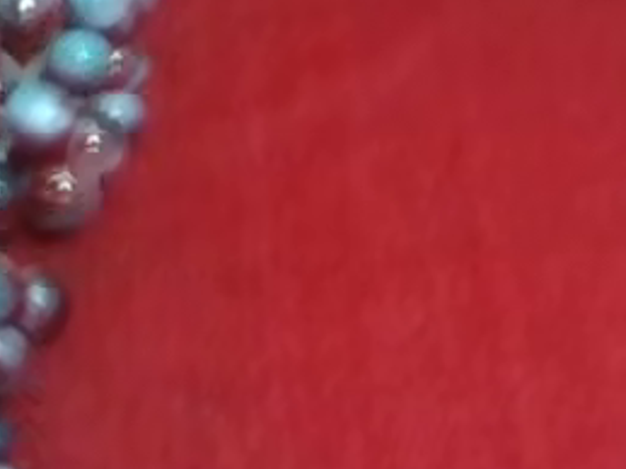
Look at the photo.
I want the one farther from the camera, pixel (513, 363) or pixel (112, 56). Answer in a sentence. I'd go with pixel (112, 56).
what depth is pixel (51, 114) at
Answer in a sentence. It's 403 mm away.
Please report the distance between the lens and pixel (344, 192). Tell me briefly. 395 mm, roughly.
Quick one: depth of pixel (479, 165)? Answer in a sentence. That's 394 mm.
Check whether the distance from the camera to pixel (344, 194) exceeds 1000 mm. No.
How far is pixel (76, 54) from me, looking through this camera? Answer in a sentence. The depth is 424 mm.
